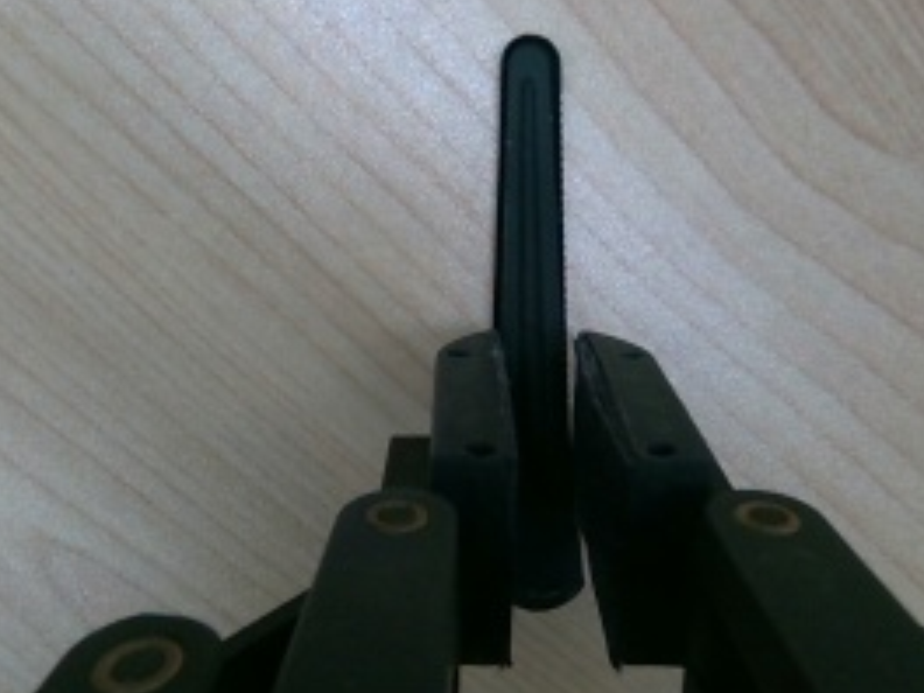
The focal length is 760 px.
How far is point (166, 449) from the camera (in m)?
0.110
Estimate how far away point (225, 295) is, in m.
0.108
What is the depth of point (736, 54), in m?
0.110
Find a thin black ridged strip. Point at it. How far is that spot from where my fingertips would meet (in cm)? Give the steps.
Where the fingertips would meet: at (534, 390), depth ≈ 11.2 cm
Thin black ridged strip: at (533, 243), depth ≈ 10.7 cm
Forward = object depth − fingertip depth = 10.7 − 11.2 = -0.5 cm
Right of the fingertips ≈ -0.1 cm
Down from the fingertips ≈ -2.1 cm
Distance = √(forward² + right² + down²) = √((-0.5)² + (-0.1)² + (-2.1)²) = 2.2 cm
